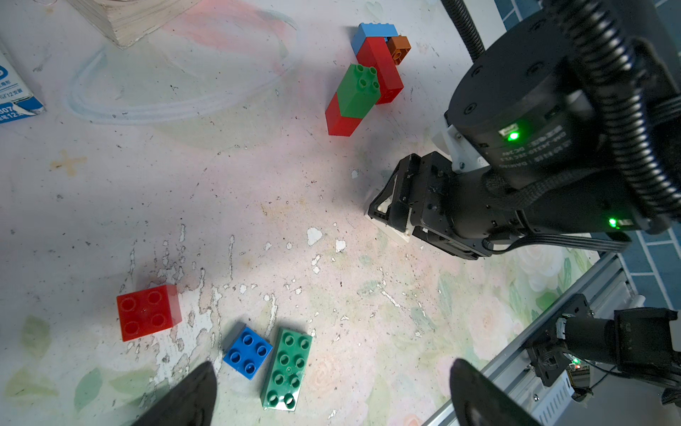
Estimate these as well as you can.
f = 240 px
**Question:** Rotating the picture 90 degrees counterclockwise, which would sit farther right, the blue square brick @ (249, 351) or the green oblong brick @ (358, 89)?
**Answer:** The blue square brick.

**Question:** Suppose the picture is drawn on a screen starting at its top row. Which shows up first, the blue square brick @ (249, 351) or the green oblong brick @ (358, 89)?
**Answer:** The green oblong brick.

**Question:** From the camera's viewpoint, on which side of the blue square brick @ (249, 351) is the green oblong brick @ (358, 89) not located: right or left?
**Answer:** Left.

